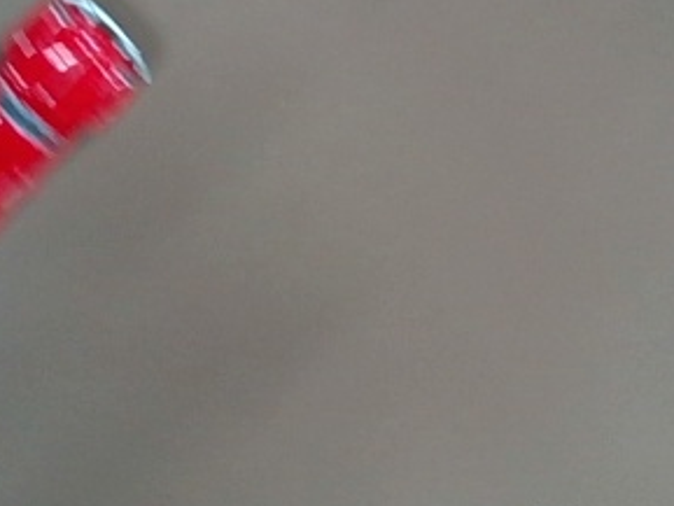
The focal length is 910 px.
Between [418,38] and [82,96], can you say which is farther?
[418,38]

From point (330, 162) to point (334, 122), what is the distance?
1.7 centimetres

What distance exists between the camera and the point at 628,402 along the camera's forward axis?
46.4 cm

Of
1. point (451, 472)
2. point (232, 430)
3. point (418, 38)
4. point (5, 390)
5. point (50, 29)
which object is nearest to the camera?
point (50, 29)

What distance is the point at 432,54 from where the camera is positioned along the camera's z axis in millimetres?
360

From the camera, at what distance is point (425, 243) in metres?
0.398

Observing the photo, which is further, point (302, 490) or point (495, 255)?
point (302, 490)

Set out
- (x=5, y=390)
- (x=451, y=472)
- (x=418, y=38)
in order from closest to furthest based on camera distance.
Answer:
(x=418, y=38) → (x=5, y=390) → (x=451, y=472)

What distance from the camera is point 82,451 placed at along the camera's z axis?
40.7 centimetres

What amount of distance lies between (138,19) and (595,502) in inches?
13.55

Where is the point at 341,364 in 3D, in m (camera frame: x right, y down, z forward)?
(0.002, 0.050, 0.417)

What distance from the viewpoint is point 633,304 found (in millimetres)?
437

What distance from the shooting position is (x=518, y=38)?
365mm

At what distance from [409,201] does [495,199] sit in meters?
0.039

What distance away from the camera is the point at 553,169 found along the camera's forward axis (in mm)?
395

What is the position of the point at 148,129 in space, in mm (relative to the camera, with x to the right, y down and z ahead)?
(-74, -48, 349)

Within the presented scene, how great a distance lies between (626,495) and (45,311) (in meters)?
0.318

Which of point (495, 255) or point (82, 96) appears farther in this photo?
point (495, 255)

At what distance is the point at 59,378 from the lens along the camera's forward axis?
15.34 inches

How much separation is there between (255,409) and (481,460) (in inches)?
4.80

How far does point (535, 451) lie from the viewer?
46.5 cm

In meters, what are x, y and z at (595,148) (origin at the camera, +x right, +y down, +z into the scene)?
(0.113, -0.046, 0.395)

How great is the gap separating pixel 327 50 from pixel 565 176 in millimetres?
124
